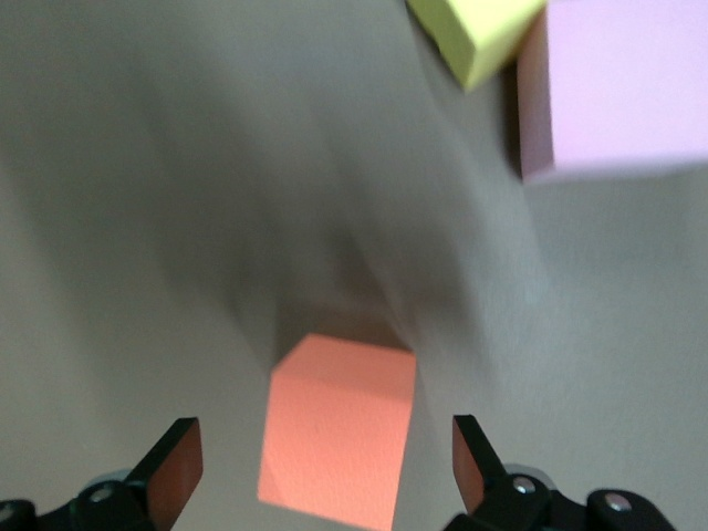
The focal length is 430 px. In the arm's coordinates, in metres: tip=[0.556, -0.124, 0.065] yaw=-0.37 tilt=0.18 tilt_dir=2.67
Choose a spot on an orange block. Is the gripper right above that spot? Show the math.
Orange block: at (340, 401)
Spot straight below the gripper: (338, 403)
Gap right in the picture ≈ 0.001 m
Gap up in the picture ≈ 0.000 m
Picture right, in the arm's axes = (cos(yaw), sin(yaw)) = (cos(-0.37), sin(-0.37)) = (0.932, -0.362)
Picture up, in the arm's axes = (-sin(yaw), cos(yaw)) = (0.362, 0.932)
Move = gap right * picture right + gap up * picture up = 0.001 * (0.932, -0.362) + 0.000 * (0.362, 0.932) = (0.001, 0.000) m
New position = tip + move = (0.556, -0.124) + (0.001, 0.000) = (0.557, -0.124) m
Length of the move = sqrt(0.001^2 + 0.000^2) = 0.001 m
Lined up (within 0.02 m)? 0.001 < 0.02, so yes
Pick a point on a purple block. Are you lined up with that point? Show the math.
Purple block: at (613, 71)
Spot straight below the gripper: (338, 403)
Gap right in the picture ≈ 0.103 m
Gap up in the picture ≈ 0.128 m
Picture right, in the arm's axes = (cos(yaw), sin(yaw)) = (cos(-0.37), sin(-0.37)) = (0.932, -0.362)
Picture up, in the arm's axes = (-sin(yaw), cos(yaw)) = (0.362, 0.932)
Move = gap right * picture right + gap up * picture up = 0.103 * (0.932, -0.362) + 0.128 * (0.362, 0.932) = (0.142, 0.082) m
New position = tip + move = (0.556, -0.124) + (0.142, 0.082) = (0.698, -0.042) m
Length of the move = sqrt(0.142^2 + 0.082^2) = 0.164 m
Lined up (within 0.02 m)? 0.164 >= 0.02, so no
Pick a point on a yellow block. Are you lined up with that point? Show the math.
Yellow block: at (478, 33)
Spot straight below the gripper: (338, 403)
Gap right in the picture ≈ 0.057 m
Gap up in the picture ≈ 0.146 m
Picture right, in the arm's axes = (cos(yaw), sin(yaw)) = (cos(-0.37), sin(-0.37)) = (0.932, -0.362)
Picture up, in the arm's axes = (-sin(yaw), cos(yaw)) = (0.362, 0.932)
Move = gap right * picture right + gap up * picture up = 0.057 * (0.932, -0.362) + 0.146 * (0.362, 0.932) = (0.106, 0.115) m
New position = tip + move = (0.556, -0.124) + (0.106, 0.115) = (0.662, -0.009) m
Length of the move = sqrt(0.106^2 + 0.115^2) = 0.156 m
Lined up (within 0.02 m)? 0.156 >= 0.02, so no
